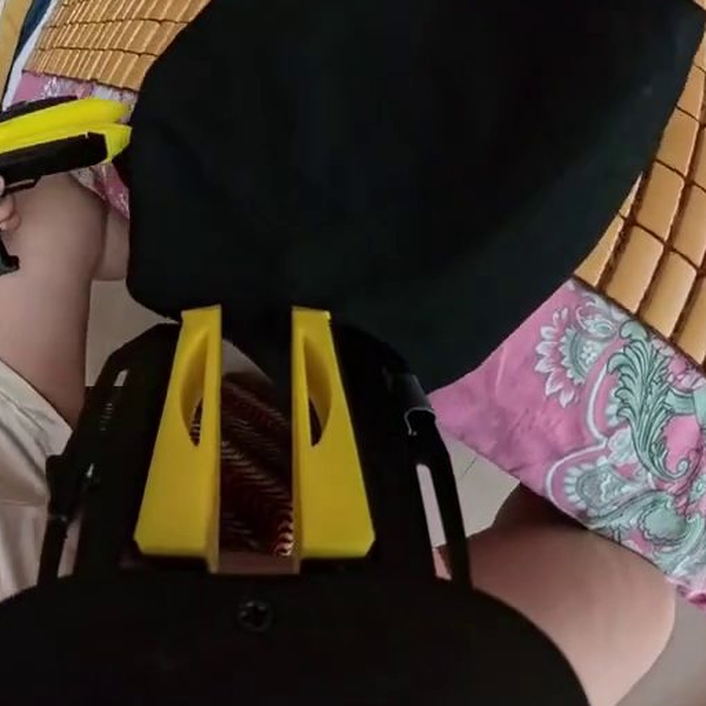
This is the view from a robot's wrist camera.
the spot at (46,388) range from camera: 25.7 cm
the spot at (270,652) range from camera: 4.3 cm
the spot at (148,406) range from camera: 7.8 cm
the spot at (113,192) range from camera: 29.4 cm
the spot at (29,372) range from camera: 24.4 cm
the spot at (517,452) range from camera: 20.0 cm
